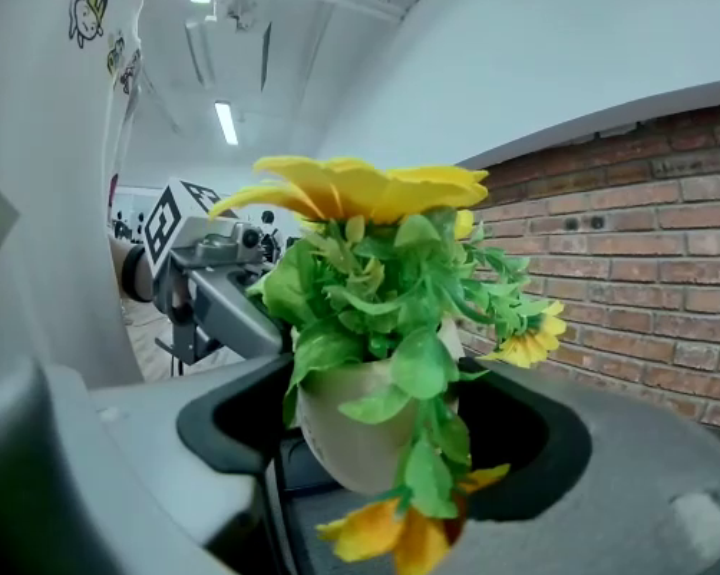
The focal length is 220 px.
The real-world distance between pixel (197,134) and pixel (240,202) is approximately 433.5 centimetres.
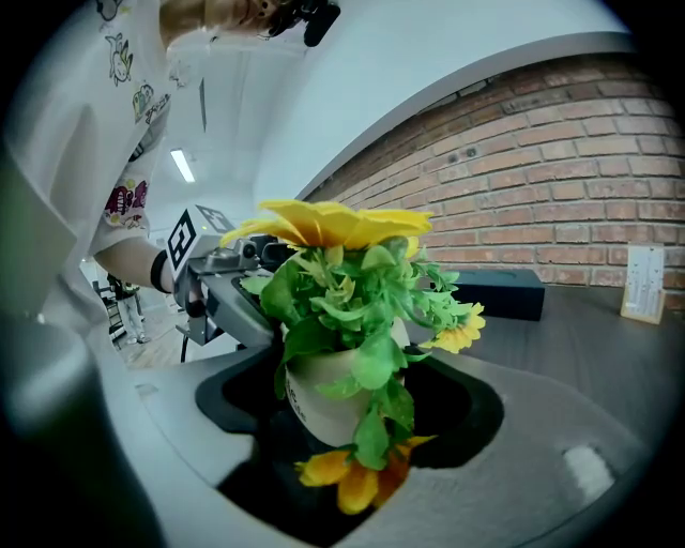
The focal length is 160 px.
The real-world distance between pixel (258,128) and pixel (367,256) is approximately 319.5 centimetres.
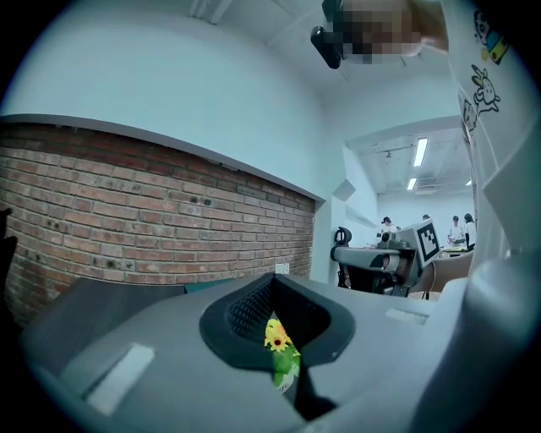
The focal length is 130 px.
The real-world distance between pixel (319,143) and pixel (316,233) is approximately 95.4 centimetres.
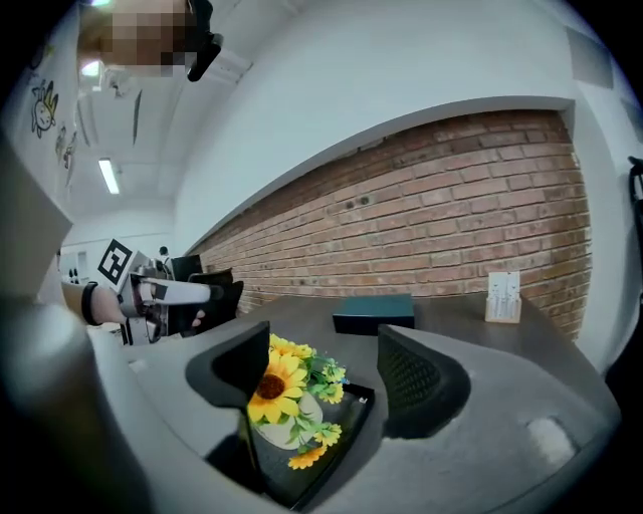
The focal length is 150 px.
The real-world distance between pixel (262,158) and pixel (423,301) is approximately 104.9 centimetres.
